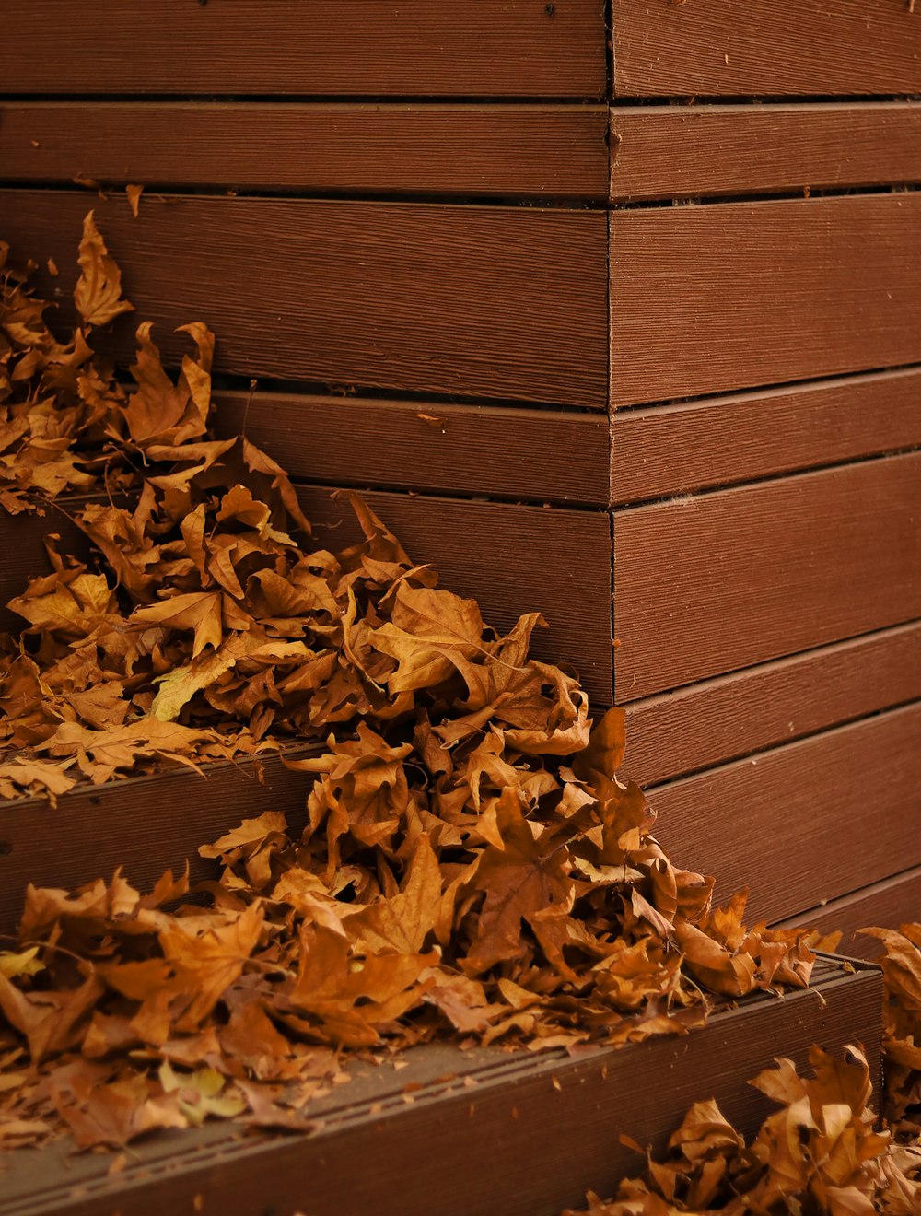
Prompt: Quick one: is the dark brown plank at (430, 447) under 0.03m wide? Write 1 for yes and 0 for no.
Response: 0

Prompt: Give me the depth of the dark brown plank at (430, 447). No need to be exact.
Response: 1.57m

